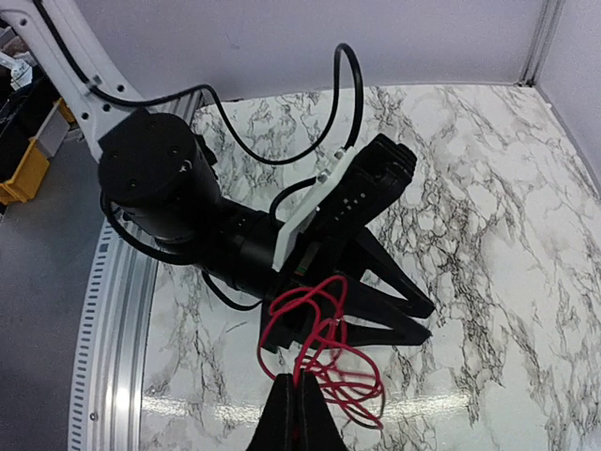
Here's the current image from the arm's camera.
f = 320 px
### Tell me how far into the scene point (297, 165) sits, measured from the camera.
~474 mm

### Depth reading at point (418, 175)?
~435 mm

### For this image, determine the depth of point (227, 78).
~615 mm

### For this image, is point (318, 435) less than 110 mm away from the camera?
yes

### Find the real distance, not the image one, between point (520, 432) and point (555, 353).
~104 mm

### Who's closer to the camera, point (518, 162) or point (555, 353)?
point (555, 353)

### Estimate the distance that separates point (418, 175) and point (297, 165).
~177 mm

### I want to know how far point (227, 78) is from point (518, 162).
~565 mm

